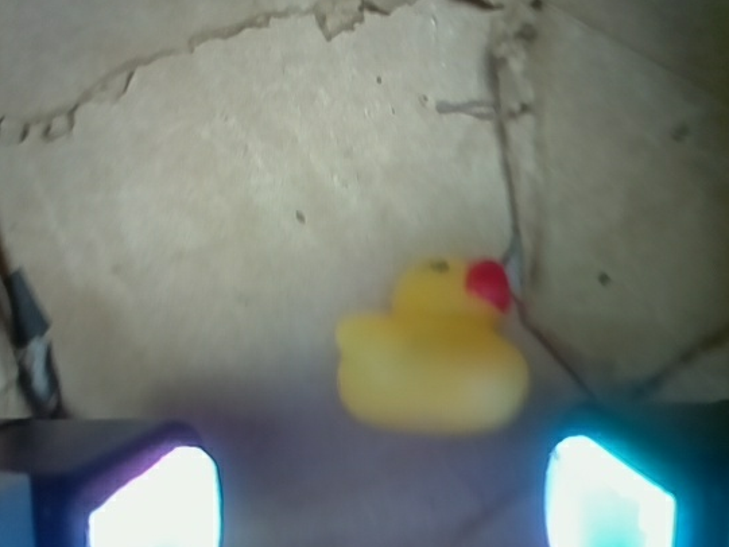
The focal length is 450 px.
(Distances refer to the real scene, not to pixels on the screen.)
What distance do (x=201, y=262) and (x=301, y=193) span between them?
2.6 centimetres

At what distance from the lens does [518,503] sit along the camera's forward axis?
3.60 inches

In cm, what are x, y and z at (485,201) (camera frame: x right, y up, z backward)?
(2.5, 1.5, -9.0)

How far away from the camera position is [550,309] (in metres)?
0.089

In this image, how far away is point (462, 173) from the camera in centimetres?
9.0

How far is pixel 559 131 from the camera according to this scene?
0.087 metres

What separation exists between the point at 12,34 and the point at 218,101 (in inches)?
2.06

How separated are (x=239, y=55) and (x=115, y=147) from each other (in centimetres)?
3.3

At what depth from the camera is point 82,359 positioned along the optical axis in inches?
3.80

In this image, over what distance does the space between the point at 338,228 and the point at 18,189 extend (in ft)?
0.237

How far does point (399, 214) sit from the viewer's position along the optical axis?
0.092 m

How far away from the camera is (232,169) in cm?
9.4

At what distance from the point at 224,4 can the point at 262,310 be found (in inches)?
2.52

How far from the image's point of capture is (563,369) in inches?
3.56

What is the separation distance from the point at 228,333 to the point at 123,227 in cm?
3.3

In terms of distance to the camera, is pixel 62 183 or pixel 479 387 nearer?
pixel 479 387

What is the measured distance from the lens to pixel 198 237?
3.75 inches

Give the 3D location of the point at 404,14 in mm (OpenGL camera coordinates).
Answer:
(8, 52, -88)

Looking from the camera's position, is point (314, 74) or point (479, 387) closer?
point (479, 387)

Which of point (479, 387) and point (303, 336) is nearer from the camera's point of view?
point (479, 387)

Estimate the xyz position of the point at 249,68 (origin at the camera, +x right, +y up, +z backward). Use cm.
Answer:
(-2.4, 4.2, -9.1)
